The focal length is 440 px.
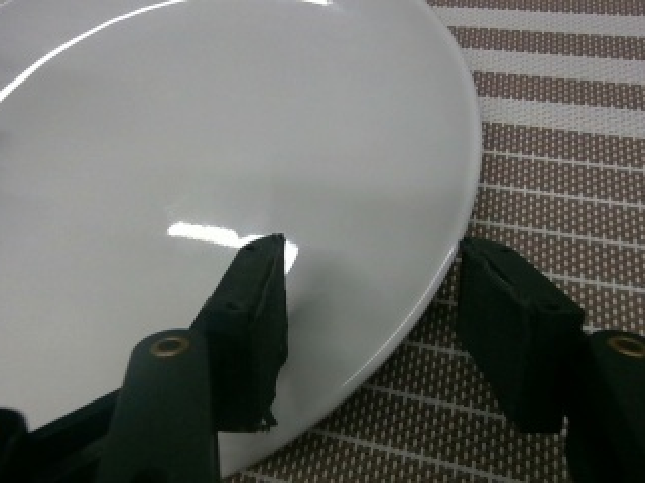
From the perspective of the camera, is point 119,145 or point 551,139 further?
point 119,145

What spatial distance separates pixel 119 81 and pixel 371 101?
10.4 cm

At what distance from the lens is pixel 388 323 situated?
0.09 meters

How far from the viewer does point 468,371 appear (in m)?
0.11

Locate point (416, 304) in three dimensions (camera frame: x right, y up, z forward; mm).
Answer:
(19, -13, 88)

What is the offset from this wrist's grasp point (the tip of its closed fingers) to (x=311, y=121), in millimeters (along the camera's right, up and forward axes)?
(-16, 44, 27)

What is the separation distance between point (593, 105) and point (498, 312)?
0.331ft

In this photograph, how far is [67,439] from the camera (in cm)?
6.3

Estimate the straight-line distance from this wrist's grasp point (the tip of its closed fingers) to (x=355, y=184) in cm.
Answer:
2.3

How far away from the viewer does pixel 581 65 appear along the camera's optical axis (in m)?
0.14

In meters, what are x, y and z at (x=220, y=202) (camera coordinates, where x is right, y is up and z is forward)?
(-0.029, 0.011, 0.129)

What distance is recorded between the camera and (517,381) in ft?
0.23

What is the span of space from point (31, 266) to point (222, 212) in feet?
0.19

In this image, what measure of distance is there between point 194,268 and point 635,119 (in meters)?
0.14

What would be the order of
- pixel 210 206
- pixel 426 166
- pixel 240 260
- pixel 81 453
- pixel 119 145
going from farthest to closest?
pixel 119 145
pixel 210 206
pixel 426 166
pixel 240 260
pixel 81 453

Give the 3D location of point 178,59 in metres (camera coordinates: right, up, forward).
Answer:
(-0.056, 0.071, 0.172)

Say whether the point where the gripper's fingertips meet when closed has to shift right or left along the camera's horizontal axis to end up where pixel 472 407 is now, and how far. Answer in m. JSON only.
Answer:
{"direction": "right", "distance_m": 0.023}

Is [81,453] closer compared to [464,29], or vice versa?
[81,453]

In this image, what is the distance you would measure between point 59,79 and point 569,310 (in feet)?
0.65

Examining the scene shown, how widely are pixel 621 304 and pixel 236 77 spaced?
14.3 centimetres

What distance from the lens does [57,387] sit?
100 millimetres

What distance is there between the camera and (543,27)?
0.510 feet

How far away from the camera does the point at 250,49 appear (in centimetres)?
16.6

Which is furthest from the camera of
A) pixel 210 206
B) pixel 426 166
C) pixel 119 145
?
pixel 119 145

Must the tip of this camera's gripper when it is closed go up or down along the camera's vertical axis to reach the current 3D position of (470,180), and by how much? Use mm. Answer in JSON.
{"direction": "up", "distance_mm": 20}

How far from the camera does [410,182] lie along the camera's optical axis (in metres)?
0.11

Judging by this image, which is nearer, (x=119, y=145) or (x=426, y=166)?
(x=426, y=166)
